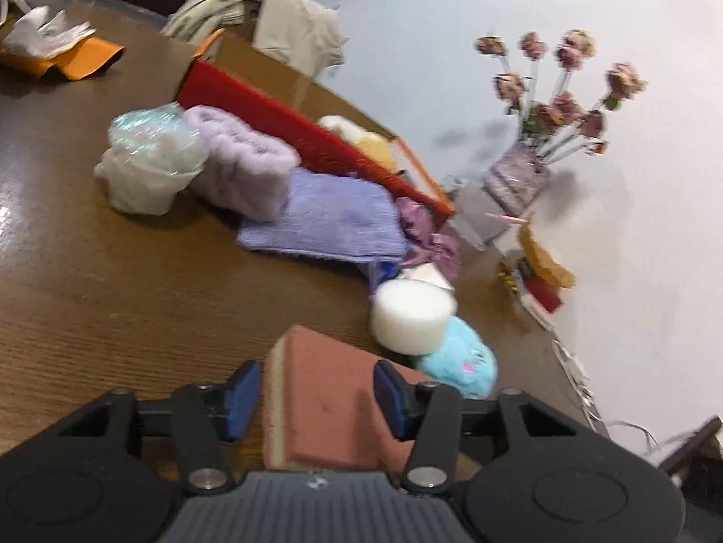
Question: If I'm looking through this camera, how far away is the white foam cylinder at (411, 312)?
A) 50.7 cm
B) 26.0 cm
C) 98.6 cm
D) 192.0 cm
Answer: B

Question: Could a parallel gripper set to 3 cm close around the white foam cylinder at (411, 312)?
A) No
B) Yes
Answer: A

Question: I want to know how far the blue plush toy at (464, 364) is from the camera.
A) 26.9 cm
B) 57.6 cm
Answer: A

Question: What's the depth to the flower vase at (517, 177)?
A) 38.6 cm
B) 77.5 cm
Answer: B

